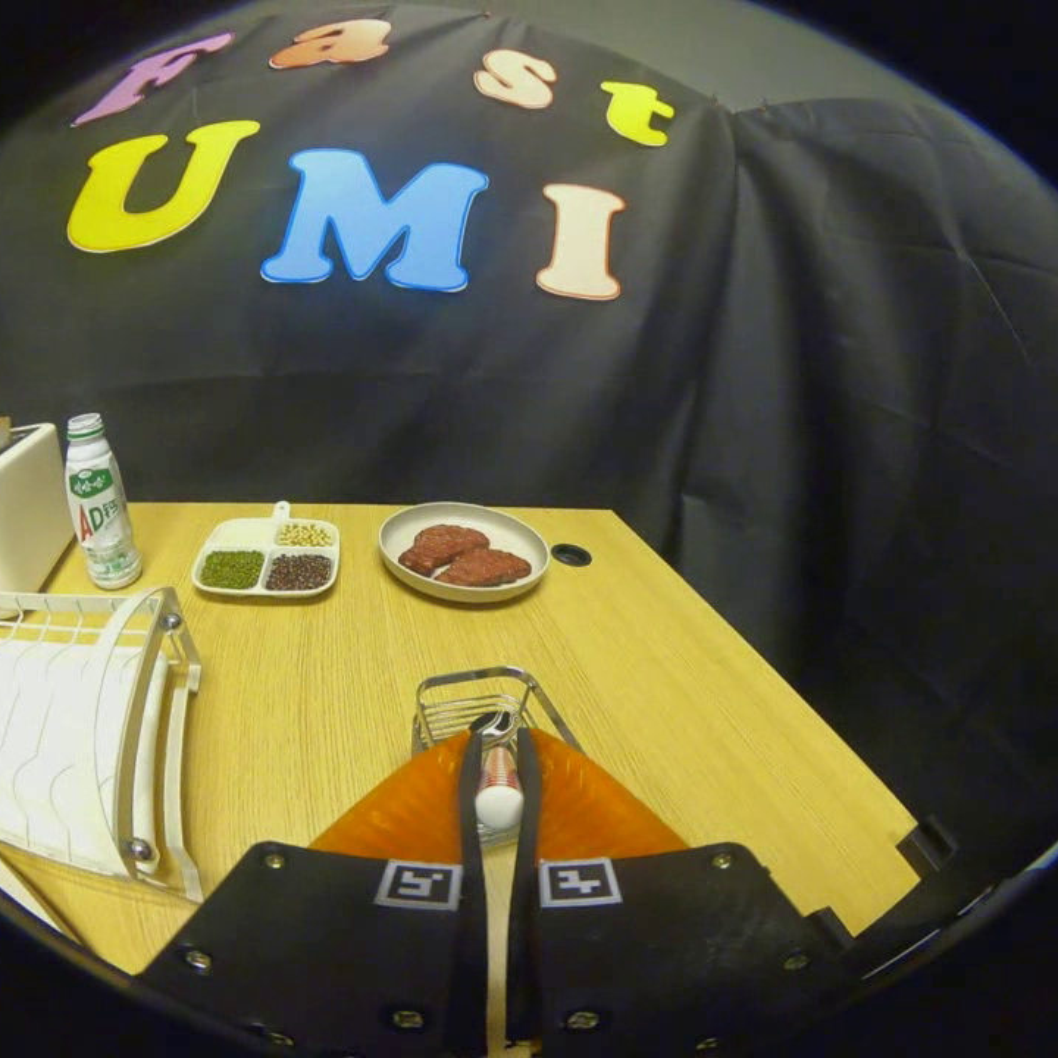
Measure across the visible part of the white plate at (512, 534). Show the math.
True size ≈ 19.9 cm
Edge pixels: (379, 536), (546, 569)
Size in the image = √((546 - 379)² + (569 - 536)²) = 170 px
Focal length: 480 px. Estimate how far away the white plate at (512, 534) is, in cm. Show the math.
Distance from the camera = focal length · true size / size in the image = 480 · 19.9 / 170 = 56.2 cm
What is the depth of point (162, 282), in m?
0.490
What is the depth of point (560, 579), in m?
0.533
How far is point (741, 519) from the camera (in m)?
0.925
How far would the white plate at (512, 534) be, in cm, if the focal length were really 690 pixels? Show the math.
Distance from the camera = focal length · true size / size in the image = 690 · 19.9 / 170 = 80.8 cm
